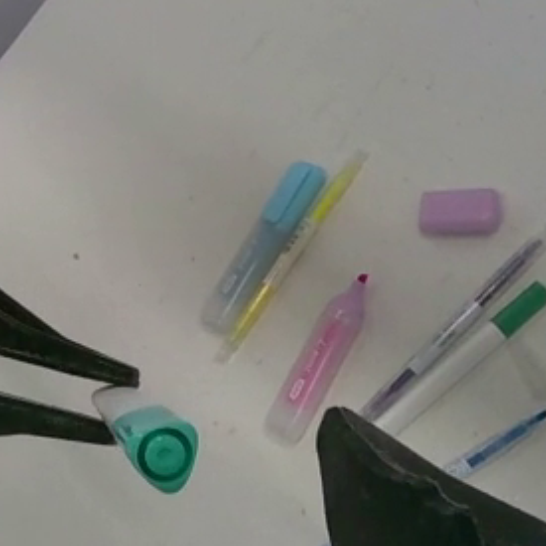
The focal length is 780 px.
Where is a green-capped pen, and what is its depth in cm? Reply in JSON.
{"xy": [481, 342], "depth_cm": 40.1}
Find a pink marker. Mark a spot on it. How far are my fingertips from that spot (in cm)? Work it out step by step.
Where the fingertips would meet: pixel (130, 424), depth ≈ 14.9 cm
Pink marker: pixel (322, 362), depth ≈ 43.8 cm
Forward = object depth − fingertip depth = 43.8 − 14.9 = 28.9 cm
Right of the fingertips ≈ 9.6 cm
Down from the fingertips ≈ -0.3 cm
Total distance = √(forward² + right² + down²) = √(28.9² + 9.6² + (-0.3)²) = 30.5 cm
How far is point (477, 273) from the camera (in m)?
0.418
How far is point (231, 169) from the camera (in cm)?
53.5
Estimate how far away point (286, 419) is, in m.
0.441
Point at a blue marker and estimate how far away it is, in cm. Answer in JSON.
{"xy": [265, 233], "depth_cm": 49.0}
